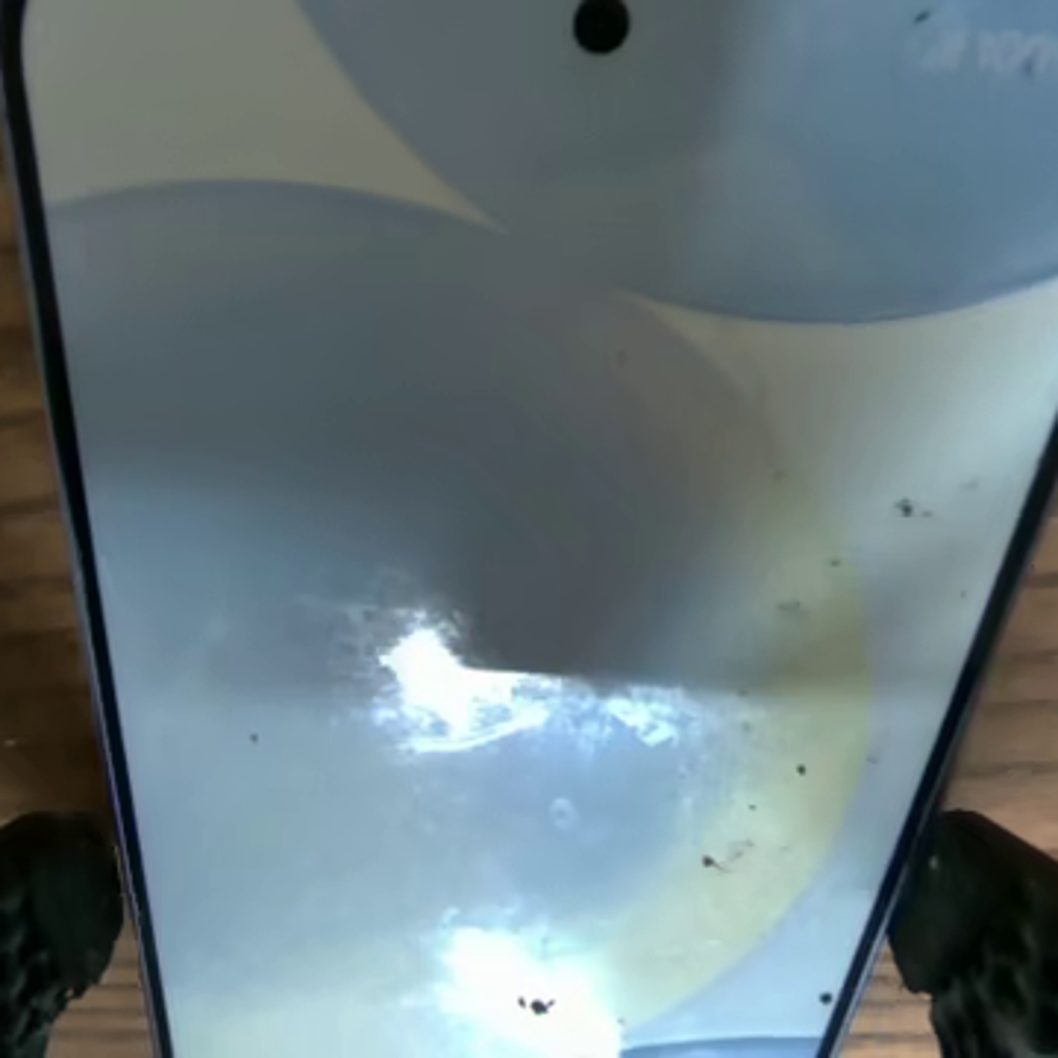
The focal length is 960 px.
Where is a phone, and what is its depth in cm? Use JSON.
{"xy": [580, 307], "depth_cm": 6.8}
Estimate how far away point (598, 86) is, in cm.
6.2
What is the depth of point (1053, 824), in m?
0.099
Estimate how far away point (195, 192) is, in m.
0.066
